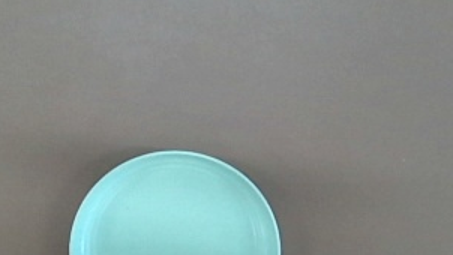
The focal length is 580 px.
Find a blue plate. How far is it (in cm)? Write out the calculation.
Position in the image: (176, 246)
Opposite edges: (69, 251), (279, 251)
Span in pixels = 279 - 69 = 210 px
Physical span: about 19.8 cm
Depth = focal length * physical span / span in pixels = 580 * 19.8 / 210 = 54.7 cm
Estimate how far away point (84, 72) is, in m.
0.54
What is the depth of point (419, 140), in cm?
54.4
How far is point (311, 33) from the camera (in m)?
0.52
